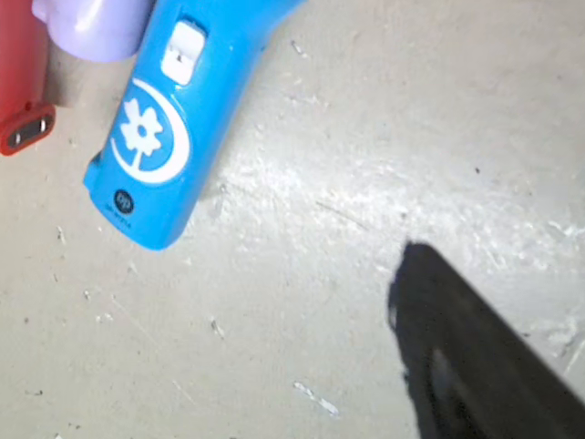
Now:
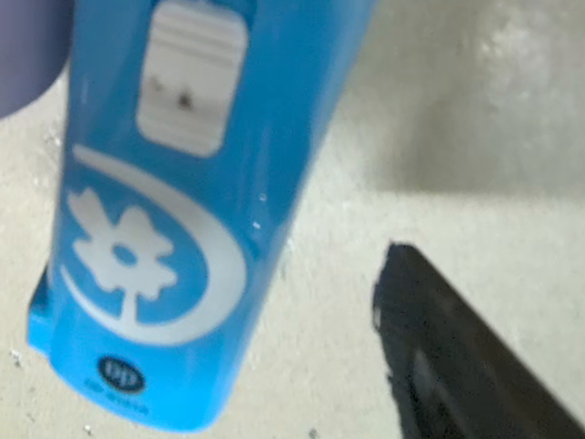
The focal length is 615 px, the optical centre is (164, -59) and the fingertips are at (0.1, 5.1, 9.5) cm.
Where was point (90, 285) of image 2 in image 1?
[123, 147]
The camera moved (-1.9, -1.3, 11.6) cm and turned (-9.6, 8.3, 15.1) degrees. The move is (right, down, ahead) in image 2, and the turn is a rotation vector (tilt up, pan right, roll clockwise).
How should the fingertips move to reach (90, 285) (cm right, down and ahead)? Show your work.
Same point in image 1: (123, 147)
Lens distortion: small
Without the rotation = (123, 147) rotated by (9.6, -8.3, -15.1) degrees = (77, 55)
Disparity in y = 55 - 285 = -230 px
Pixels from centre = 55 - (-59) = 114 px
Depth = (focal length * move down - pixels from centre * move ahead) / disparity = (615 * (-1.3) - 114 * 11.6) / (-230) = (-799.5 - 1322.4) / (-230) = -2121.9 / (-230) = 9.2 cm
Right of the camera ≈ -1.1 cm
Down from the camera ≈ 4.8 cm
Offset = (right, down, depth) - fingertips = (-1.1, 4.8, 9.2) - (0.1, 5.1, 9.5) = (-1.2, -0.3, -0.3) cm
Would the fingertips close on that exact spot? yes
